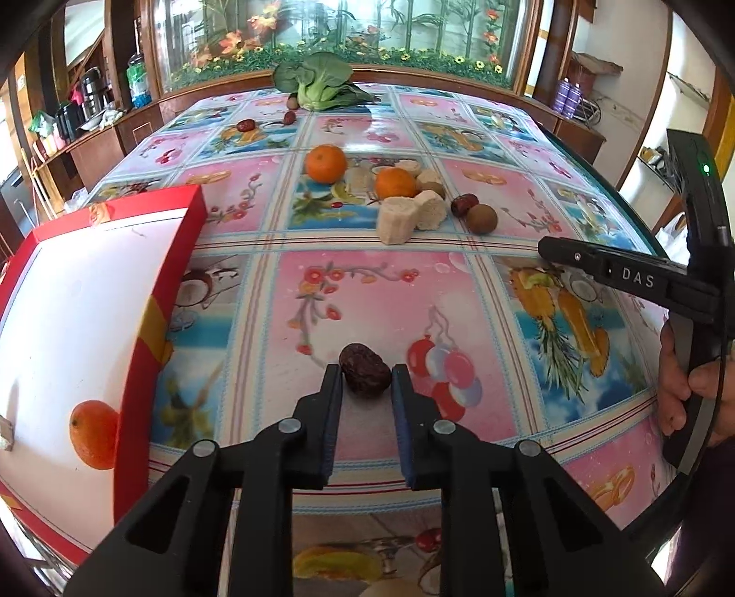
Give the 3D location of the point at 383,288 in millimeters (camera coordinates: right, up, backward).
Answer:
(11, 9, -165)

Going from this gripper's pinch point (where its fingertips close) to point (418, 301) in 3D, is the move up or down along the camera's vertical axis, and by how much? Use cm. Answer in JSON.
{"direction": "up", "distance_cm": 3.6}

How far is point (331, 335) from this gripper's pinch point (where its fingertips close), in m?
0.028

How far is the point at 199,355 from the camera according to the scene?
130mm

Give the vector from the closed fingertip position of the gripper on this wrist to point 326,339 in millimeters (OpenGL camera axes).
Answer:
(-19, 16, -12)

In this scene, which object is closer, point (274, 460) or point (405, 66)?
point (274, 460)

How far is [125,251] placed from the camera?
0.164 m

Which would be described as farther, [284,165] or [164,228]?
[284,165]

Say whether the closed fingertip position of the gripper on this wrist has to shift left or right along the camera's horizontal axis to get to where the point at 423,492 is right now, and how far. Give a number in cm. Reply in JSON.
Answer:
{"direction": "right", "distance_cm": 2.5}

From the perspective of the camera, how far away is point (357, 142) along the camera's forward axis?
0.290 m

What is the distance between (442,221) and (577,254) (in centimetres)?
10.6

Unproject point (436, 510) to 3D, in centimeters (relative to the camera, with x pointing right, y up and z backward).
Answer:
(3.1, -8.8, -9.3)

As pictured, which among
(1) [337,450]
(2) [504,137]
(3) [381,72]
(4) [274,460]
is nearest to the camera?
(4) [274,460]

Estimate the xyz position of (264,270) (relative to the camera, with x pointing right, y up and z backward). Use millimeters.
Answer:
(-62, 20, -168)

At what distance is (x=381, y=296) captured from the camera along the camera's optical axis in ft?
0.528

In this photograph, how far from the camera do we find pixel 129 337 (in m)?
0.124

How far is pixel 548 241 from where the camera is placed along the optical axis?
173mm

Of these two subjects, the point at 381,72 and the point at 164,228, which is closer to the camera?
the point at 164,228

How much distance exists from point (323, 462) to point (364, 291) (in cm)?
10.9

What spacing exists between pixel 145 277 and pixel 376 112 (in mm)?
404

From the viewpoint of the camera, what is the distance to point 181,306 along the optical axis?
0.148 meters

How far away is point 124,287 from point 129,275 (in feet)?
0.037

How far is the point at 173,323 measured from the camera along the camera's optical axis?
0.460 feet

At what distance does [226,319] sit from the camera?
145mm

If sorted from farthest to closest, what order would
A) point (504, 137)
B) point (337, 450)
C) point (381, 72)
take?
point (381, 72), point (504, 137), point (337, 450)

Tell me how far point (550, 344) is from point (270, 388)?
16.2 centimetres

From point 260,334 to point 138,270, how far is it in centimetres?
11.5
